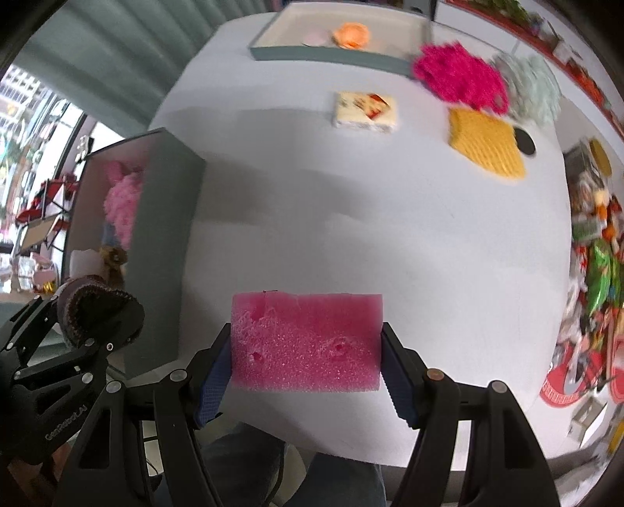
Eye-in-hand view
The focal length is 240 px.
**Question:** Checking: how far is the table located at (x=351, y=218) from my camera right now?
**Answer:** Around 253 mm.

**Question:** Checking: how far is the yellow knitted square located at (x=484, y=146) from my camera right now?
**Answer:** Around 219 mm.

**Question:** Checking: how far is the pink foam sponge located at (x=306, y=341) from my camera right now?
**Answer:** Around 101 mm.

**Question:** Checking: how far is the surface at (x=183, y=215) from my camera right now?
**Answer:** Around 272 mm.

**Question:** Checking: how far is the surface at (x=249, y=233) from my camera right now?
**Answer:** Around 272 mm.

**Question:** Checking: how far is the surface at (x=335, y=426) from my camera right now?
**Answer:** Around 242 mm.

